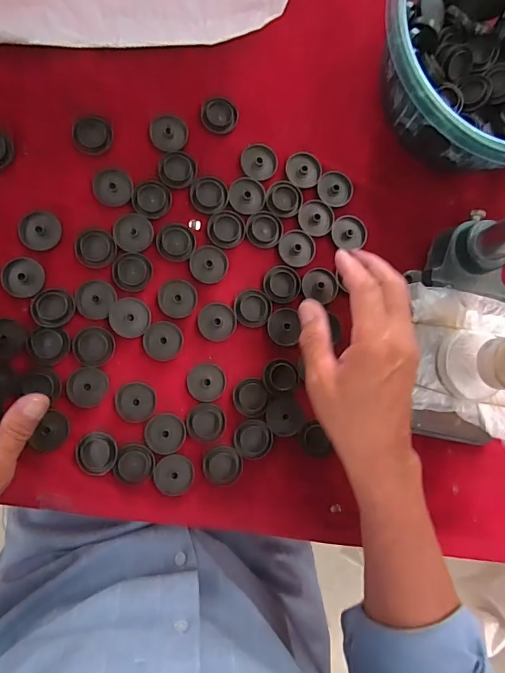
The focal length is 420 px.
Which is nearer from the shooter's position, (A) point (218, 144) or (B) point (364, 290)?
(B) point (364, 290)

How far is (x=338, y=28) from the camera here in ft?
1.316

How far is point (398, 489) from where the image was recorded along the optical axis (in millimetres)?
280

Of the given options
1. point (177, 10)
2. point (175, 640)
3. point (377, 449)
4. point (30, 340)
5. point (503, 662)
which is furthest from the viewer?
point (503, 662)

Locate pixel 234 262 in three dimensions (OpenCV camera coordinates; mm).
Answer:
(-16, -66, 371)

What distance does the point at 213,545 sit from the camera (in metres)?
0.426

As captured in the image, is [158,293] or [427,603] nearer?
[427,603]

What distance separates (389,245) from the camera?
390 millimetres

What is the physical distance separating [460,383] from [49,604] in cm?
40.2

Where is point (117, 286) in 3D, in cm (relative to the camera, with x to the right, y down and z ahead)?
(-11.4, -4.2, 35.5)

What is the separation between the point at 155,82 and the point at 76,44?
0.229ft

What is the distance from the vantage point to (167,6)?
0.374 meters

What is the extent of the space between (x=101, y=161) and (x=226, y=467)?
285mm

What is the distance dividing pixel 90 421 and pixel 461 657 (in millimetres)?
318

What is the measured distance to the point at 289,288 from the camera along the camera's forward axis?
37.4 cm

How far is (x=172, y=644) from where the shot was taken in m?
0.298

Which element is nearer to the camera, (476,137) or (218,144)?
(476,137)

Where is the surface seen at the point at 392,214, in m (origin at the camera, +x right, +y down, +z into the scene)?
(0.133, -0.116, 0.396)

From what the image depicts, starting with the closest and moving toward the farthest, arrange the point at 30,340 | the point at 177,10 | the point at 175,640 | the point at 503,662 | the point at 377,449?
the point at 377,449 < the point at 175,640 < the point at 30,340 < the point at 177,10 < the point at 503,662

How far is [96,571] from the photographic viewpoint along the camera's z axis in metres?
0.384

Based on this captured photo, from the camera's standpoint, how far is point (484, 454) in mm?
393

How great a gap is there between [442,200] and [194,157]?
0.796 feet

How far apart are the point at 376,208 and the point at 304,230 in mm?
75
